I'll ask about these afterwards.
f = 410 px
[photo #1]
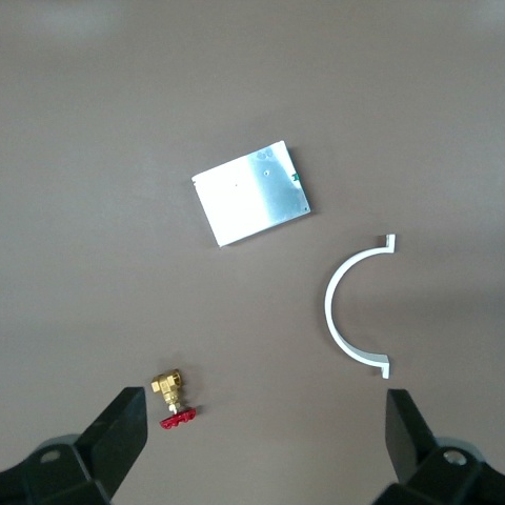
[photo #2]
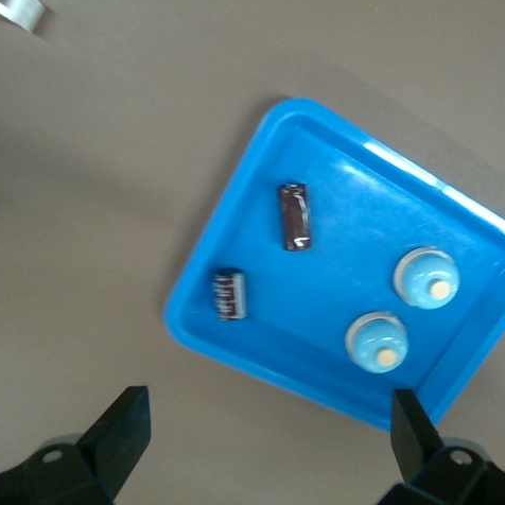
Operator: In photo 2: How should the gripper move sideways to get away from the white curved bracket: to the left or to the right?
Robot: right
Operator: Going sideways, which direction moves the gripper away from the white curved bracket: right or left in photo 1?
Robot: left
